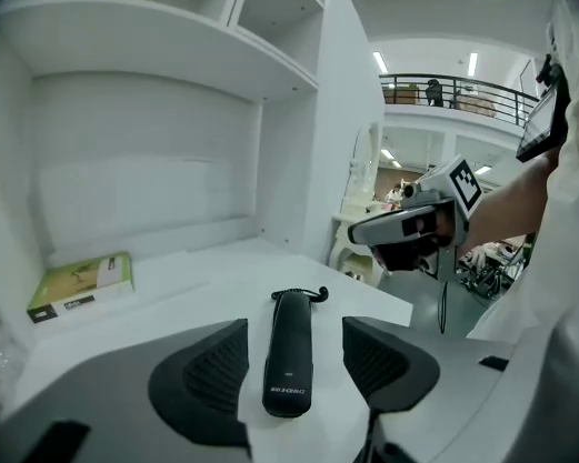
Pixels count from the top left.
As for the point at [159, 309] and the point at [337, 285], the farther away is the point at [337, 285].
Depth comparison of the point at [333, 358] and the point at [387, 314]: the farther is the point at [387, 314].
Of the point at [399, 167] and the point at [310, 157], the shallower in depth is the point at [310, 157].
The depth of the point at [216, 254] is 476 mm.
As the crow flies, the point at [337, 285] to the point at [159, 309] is 390 mm.
